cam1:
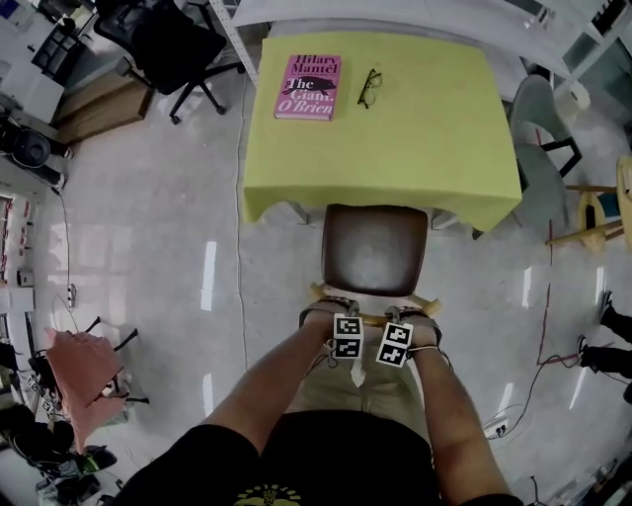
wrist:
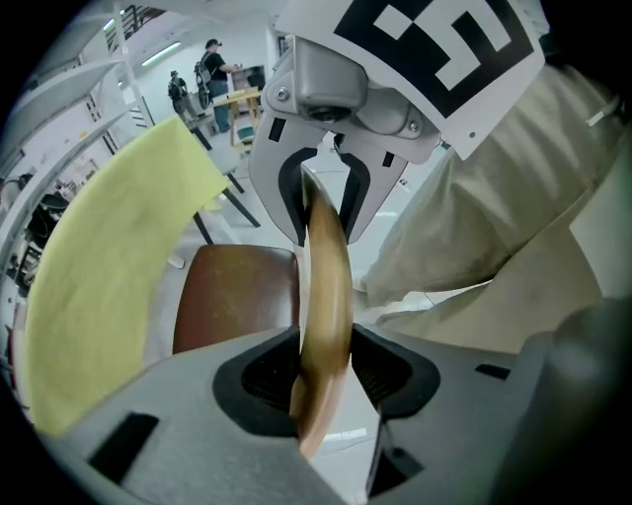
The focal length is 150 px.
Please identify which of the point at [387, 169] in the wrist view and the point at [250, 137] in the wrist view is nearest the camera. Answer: The point at [387, 169] in the wrist view.
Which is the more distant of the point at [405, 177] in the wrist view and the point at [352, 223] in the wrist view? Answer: The point at [405, 177] in the wrist view.
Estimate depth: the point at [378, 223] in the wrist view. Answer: 1.085 m.
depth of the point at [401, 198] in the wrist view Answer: 1.234 m.
